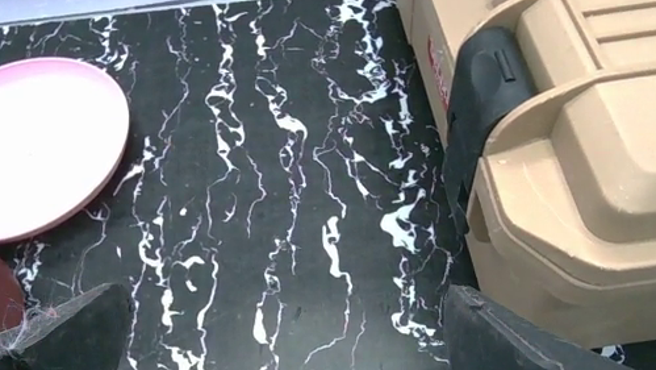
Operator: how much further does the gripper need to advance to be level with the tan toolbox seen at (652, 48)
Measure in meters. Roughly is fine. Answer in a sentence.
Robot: The gripper's remaining advance to be level with the tan toolbox is 0.12 m.
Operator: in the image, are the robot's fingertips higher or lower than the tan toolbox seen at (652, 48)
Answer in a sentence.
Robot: In the image, the robot's fingertips appear lower than the tan toolbox seen at (652, 48).
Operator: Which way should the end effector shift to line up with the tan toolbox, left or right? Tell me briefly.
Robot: The tan toolbox lies to the gripper's right.
